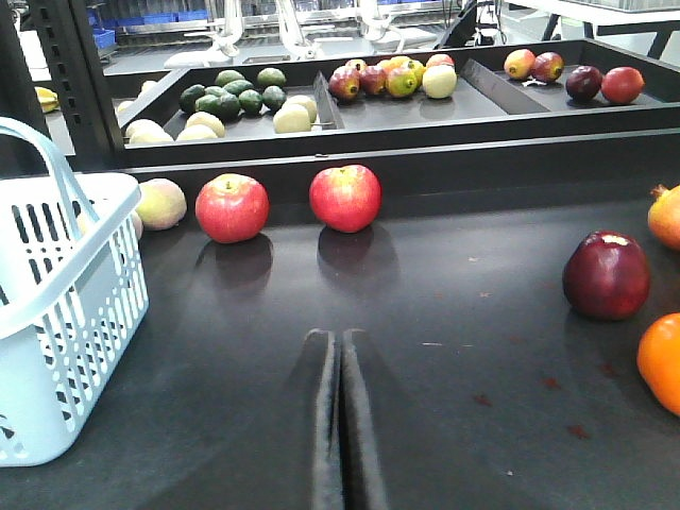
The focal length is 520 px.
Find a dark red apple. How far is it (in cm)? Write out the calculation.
Position in the image: (606, 276)
Opposite edges: (606, 231), (606, 319)
Size in the image = 319 - 231 = 88 px
Physical size ≈ 8.5 cm
Depth = focal length × physical size / size in the image = 520 × 8.5 / 88 = 50.2 cm
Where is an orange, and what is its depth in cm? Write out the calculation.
Position in the image: (660, 344)
Opposite edges: (658, 319), (658, 400)
Size in the image = 400 - 319 = 81 px
Physical size ≈ 6.4 cm
Depth = focal length × physical size / size in the image = 520 × 6.4 / 81 = 41.1 cm
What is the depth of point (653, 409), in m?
0.428
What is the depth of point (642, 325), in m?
0.518
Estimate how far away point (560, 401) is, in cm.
44.3
